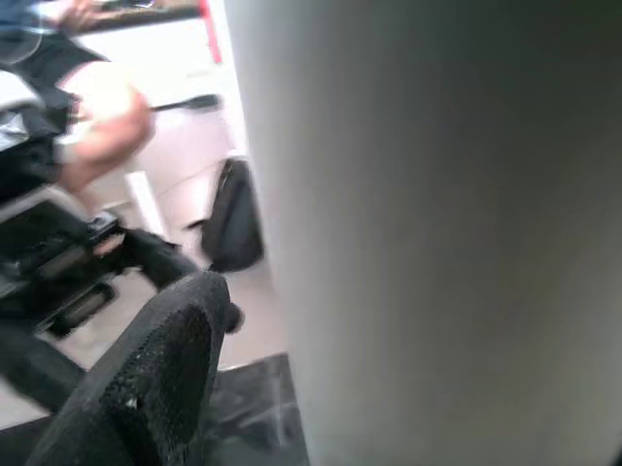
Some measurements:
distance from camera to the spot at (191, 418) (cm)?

7.3

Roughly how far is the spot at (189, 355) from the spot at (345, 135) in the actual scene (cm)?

5.2

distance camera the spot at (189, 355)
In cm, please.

7.7

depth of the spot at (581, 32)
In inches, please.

3.3

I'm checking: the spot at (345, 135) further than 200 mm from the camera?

No

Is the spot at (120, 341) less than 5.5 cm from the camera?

No

